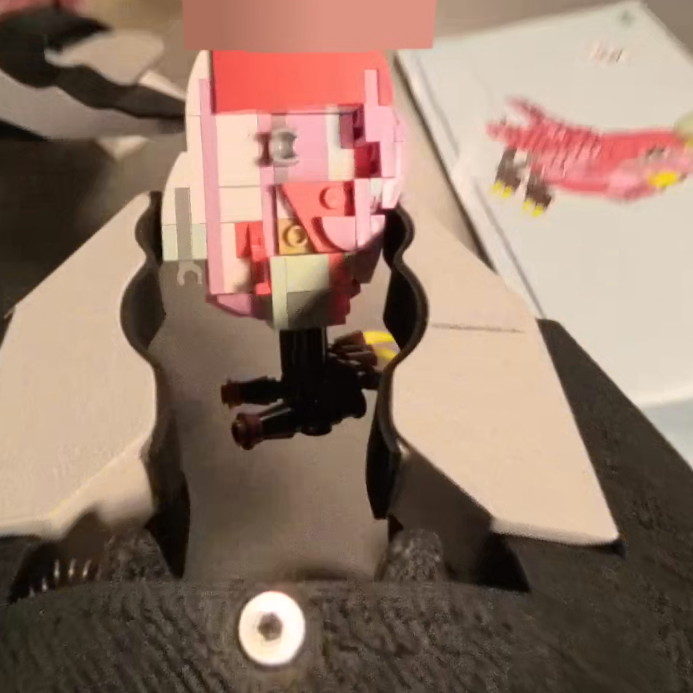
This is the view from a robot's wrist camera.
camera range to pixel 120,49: 17.7 centimetres.
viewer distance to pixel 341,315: 12.1 centimetres.
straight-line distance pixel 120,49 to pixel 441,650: 20.4 centimetres.
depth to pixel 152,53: 18.0 centimetres.
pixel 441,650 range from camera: 5.6 centimetres.
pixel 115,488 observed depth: 6.9 centimetres.
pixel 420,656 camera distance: 5.5 centimetres.
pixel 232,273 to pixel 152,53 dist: 12.1 centimetres.
